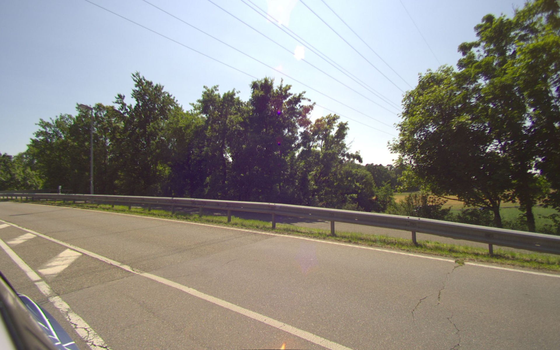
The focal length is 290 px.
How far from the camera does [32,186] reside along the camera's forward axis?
201ft

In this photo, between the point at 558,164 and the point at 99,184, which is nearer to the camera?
the point at 558,164

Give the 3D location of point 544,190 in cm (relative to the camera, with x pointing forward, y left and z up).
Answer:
(1103, -1018, -61)

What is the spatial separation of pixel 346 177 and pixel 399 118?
396cm

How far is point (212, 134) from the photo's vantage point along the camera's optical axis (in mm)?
17637

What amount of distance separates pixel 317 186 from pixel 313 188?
97 cm

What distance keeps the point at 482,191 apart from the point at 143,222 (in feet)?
43.3

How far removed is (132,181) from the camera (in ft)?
87.3

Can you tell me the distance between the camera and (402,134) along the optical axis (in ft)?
42.8

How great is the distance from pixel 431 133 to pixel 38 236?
45.4 ft

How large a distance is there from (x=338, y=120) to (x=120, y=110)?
66.2 feet

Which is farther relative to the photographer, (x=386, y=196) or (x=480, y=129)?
(x=386, y=196)

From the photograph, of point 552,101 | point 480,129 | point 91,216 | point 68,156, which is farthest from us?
point 68,156

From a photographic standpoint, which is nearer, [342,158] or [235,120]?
[342,158]

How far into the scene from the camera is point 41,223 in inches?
456

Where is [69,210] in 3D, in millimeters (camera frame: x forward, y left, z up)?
(17643, 12491, -2143)

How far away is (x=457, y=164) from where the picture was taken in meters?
11.3

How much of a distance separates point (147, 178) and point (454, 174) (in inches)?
925

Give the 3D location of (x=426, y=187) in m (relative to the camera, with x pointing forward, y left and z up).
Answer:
(14.85, -7.72, -0.69)

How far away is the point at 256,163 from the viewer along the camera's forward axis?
1572 cm

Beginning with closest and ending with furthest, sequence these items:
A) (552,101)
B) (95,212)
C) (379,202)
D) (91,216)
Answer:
(552,101) < (91,216) < (95,212) < (379,202)

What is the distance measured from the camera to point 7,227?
10.7 metres

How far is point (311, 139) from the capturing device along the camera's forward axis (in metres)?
14.9
